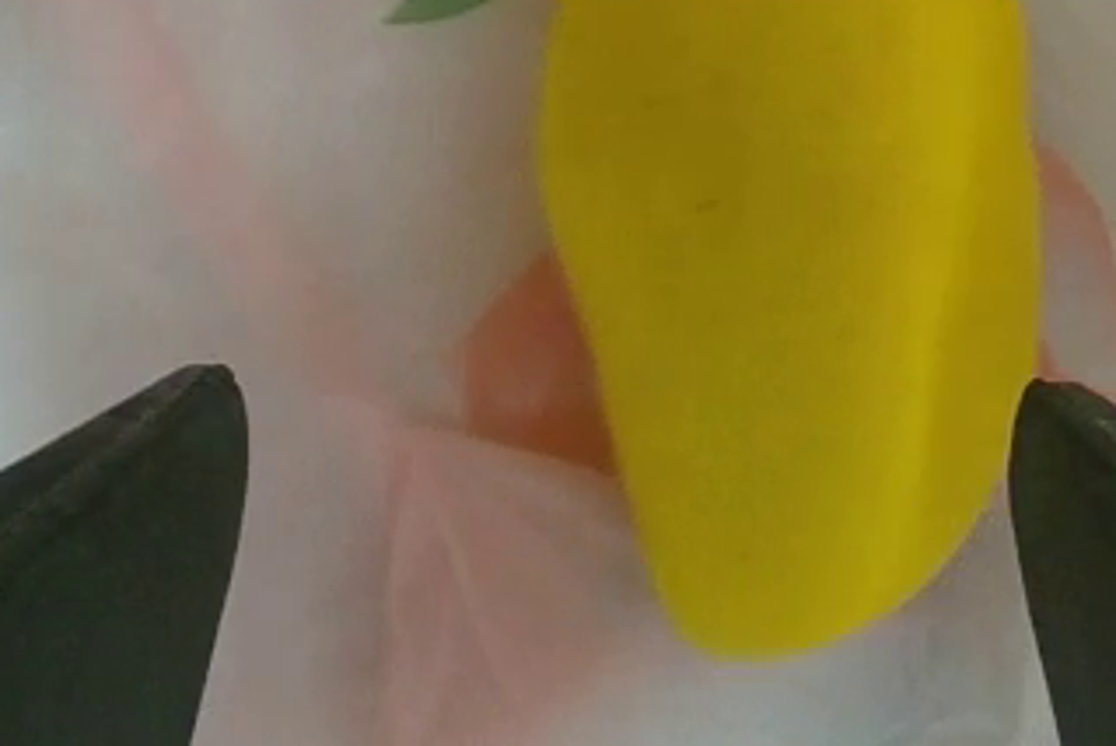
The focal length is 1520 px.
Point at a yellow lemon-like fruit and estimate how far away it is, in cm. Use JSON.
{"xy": [795, 194], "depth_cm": 18.9}
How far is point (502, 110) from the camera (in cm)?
20.7
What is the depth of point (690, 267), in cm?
19.6
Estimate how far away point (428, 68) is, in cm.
20.1
